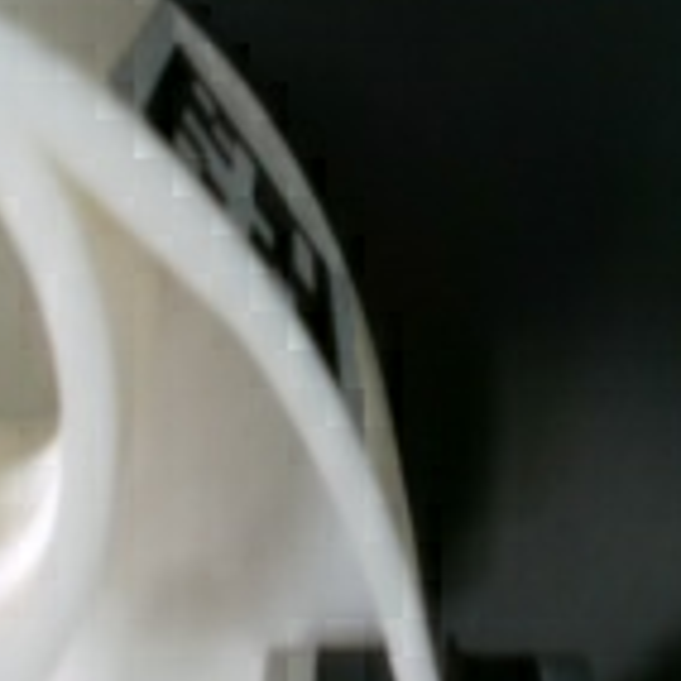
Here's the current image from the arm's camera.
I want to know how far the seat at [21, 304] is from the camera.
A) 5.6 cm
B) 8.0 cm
B)
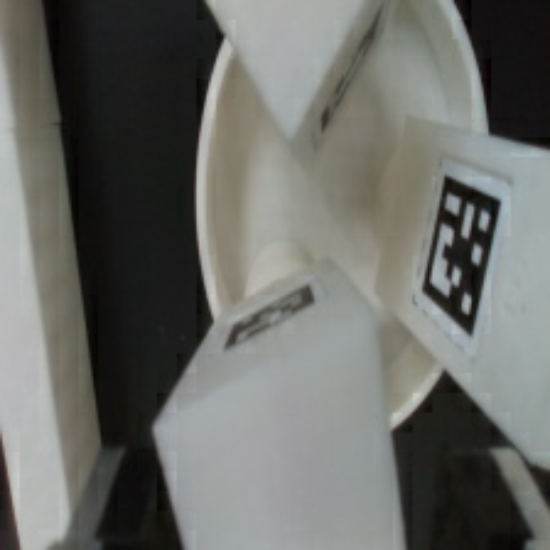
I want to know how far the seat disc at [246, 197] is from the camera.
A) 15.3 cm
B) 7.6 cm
A)
